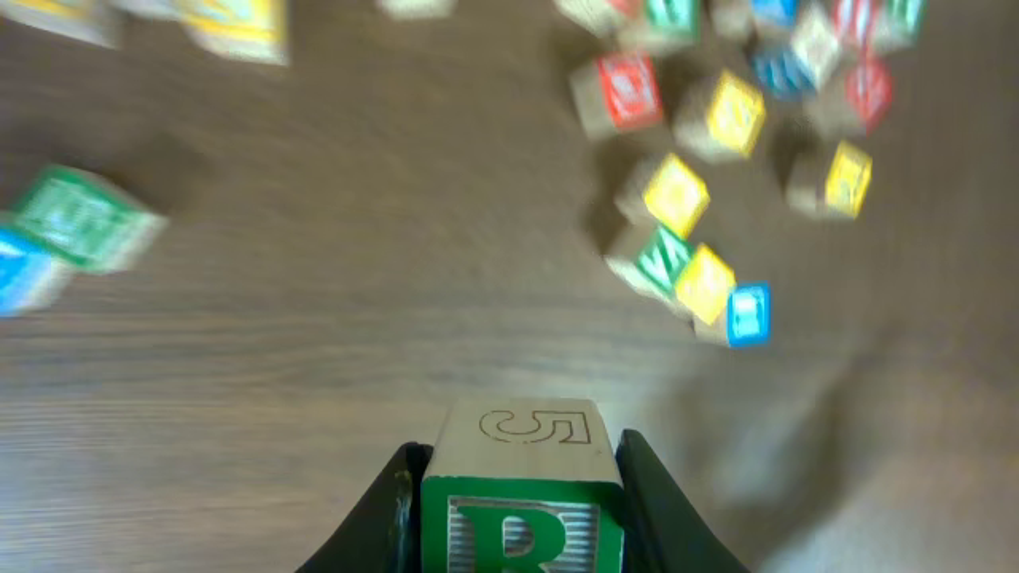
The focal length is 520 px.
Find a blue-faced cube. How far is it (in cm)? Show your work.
Pixel: (741, 327)
Endpoints: (732, 290), (732, 347)
Size in the image = 347 - 290 = 57 px
Actual size ~ 3.4 cm
Distance from the camera = focal length * actual size / size in the image = 520 * 3.4 / 57 = 31.0 cm
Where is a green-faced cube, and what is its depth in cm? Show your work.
Pixel: (521, 486)
Endpoints: (422, 486), (621, 486)
Size in the image = 621 - 422 = 199 px
Actual size ~ 2.8 cm
Distance from the camera = focal length * actual size / size in the image = 520 * 2.8 / 199 = 7.3 cm
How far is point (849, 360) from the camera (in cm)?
37.1
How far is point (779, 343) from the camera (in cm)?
34.9
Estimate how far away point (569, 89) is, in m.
0.283
